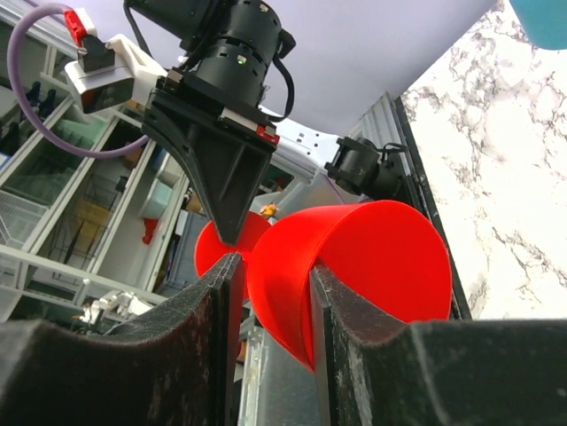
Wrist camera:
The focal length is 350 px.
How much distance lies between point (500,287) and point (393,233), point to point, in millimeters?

359 millimeters

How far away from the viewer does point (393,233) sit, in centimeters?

14.1 centimeters

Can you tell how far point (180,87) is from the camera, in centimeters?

24.8 centimeters

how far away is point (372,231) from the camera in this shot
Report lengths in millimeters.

138 millimeters

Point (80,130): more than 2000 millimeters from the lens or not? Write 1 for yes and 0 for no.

1

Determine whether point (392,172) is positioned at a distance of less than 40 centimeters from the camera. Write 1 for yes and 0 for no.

0

